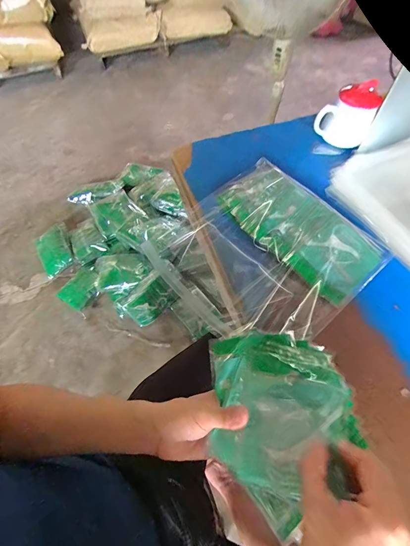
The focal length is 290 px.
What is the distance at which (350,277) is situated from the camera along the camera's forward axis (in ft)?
1.485

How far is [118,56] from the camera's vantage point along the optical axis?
5.799 ft

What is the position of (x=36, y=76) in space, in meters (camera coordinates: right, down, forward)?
(-1.043, -1.215, 1.778)

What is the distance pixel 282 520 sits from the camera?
0.295 meters

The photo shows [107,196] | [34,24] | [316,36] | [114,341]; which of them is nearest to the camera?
[114,341]

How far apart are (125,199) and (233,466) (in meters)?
1.153

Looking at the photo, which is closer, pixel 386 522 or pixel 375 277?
pixel 386 522

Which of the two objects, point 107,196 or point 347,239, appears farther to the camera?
point 107,196

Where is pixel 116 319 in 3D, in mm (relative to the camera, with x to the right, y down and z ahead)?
(-374, 195, 1209)

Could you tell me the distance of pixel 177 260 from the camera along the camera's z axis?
3.958 feet

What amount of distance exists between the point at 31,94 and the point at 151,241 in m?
1.359

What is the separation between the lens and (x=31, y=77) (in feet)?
5.813

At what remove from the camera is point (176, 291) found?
3.817ft

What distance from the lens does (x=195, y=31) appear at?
6.764 ft

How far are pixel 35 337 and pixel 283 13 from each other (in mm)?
1454

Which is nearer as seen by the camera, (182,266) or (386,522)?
(386,522)

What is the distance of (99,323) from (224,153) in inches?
36.41

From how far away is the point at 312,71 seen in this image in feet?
5.732

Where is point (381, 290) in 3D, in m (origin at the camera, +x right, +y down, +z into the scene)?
(0.280, 0.027, 0.455)

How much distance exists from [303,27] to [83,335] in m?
1.409

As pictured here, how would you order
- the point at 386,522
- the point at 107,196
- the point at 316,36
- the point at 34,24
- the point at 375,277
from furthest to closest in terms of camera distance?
1. the point at 316,36
2. the point at 34,24
3. the point at 107,196
4. the point at 375,277
5. the point at 386,522

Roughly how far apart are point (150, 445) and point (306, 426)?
0.581 ft

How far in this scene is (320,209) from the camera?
0.501 meters
